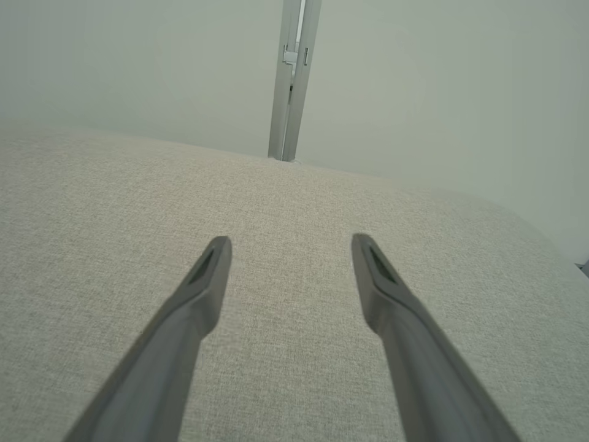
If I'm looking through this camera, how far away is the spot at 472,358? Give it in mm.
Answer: Close to 227 mm.
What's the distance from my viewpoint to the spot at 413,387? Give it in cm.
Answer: Roughly 6.4 cm.
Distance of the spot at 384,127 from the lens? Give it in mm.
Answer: The spot at 384,127 sits about 757 mm away.
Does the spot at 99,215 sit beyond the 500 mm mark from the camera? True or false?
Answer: False.
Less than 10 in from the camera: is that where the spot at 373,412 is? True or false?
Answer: True.
